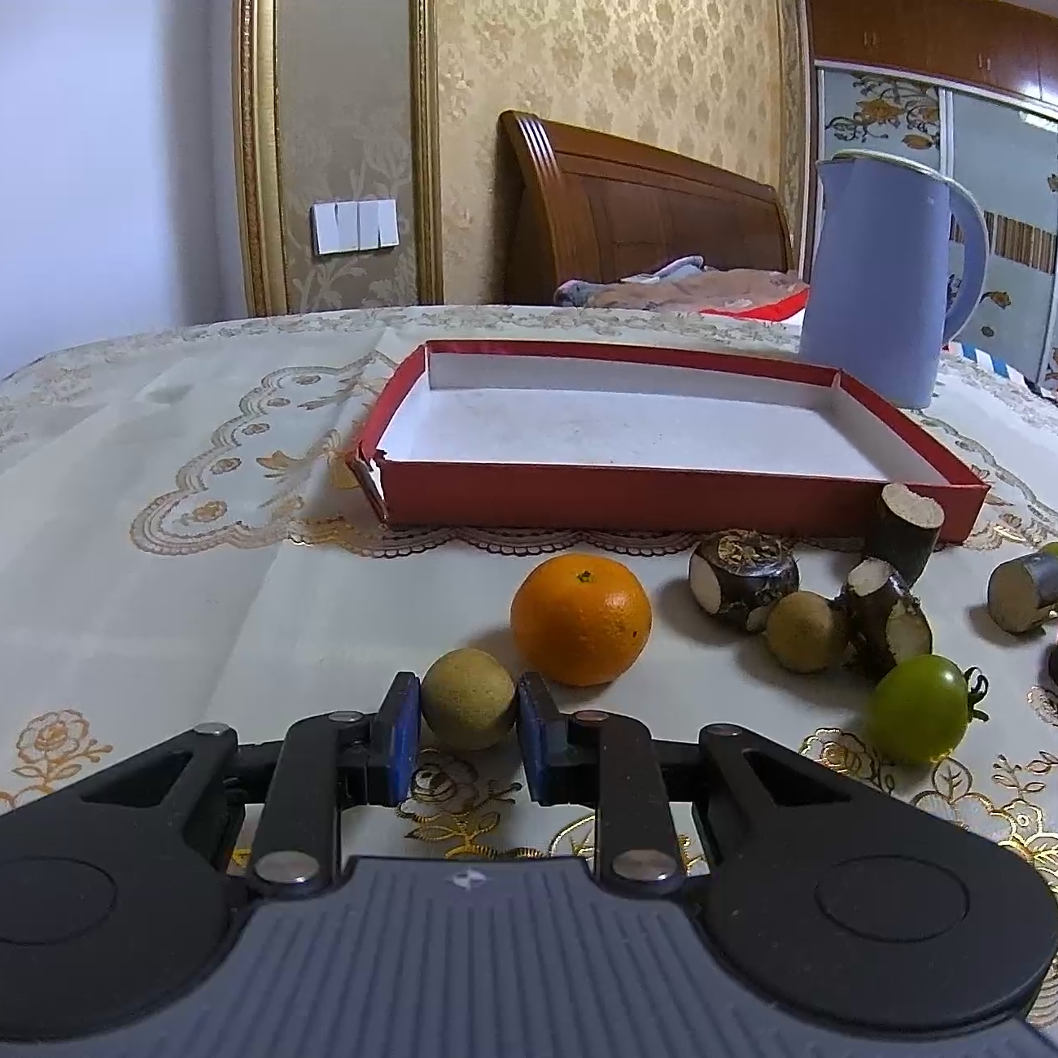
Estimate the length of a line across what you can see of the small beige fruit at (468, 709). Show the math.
Actual size ~ 2.5 cm
Edge pixels: (468, 648), (468, 750)
Size in pixels = 750 - 648 = 102 px
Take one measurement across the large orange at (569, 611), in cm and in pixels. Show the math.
Actual size ~ 4.1 cm
Edge pixels: (522, 583), (639, 653)
Size in pixels = sqrt((639 - 522)**2 + (653 - 583)**2) = 136 px
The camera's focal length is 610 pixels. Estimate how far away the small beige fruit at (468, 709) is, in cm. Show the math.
Depth = focal length * actual size / size in pixels = 610 * 2.5 / 102 = 15.0 cm
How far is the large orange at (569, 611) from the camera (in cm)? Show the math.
Depth = focal length * actual size / size in pixels = 610 * 4.1 / 136 = 18.4 cm
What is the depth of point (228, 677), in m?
0.18
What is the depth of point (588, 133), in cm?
123.1
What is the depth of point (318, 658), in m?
0.19
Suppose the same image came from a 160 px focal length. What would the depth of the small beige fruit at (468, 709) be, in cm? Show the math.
Depth = focal length * actual size / size in pixels = 160 * 2.5 / 102 = 3.9 cm
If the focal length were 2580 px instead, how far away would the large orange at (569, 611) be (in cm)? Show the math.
Depth = focal length * actual size / size in pixels = 2580 * 4.1 / 136 = 77.8 cm
